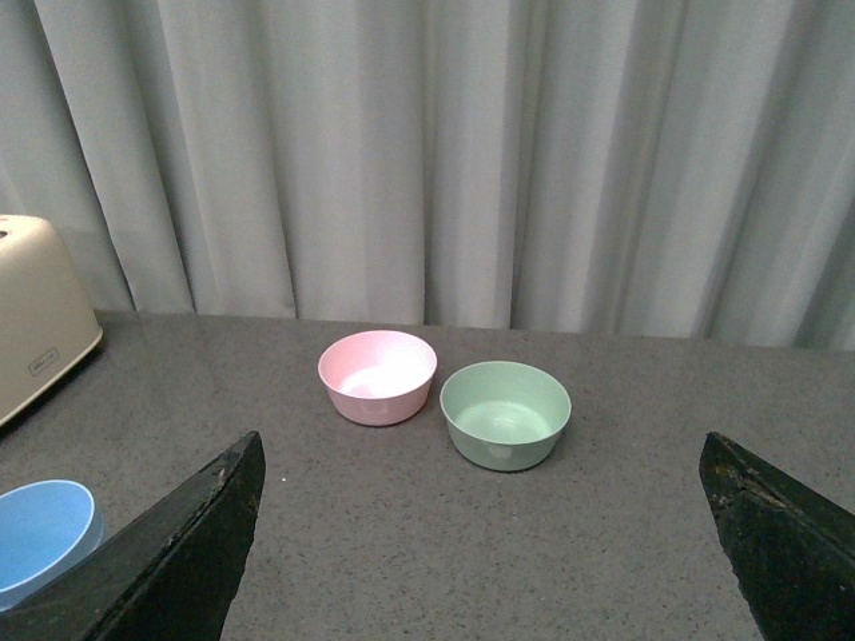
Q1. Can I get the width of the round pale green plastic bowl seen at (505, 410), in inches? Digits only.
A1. 4.5

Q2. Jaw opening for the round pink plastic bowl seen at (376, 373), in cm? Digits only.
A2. 11.3

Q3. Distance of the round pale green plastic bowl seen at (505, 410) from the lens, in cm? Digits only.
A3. 53.4

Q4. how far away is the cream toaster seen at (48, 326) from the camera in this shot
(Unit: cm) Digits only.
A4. 55.6

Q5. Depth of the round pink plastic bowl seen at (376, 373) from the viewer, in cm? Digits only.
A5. 59.3

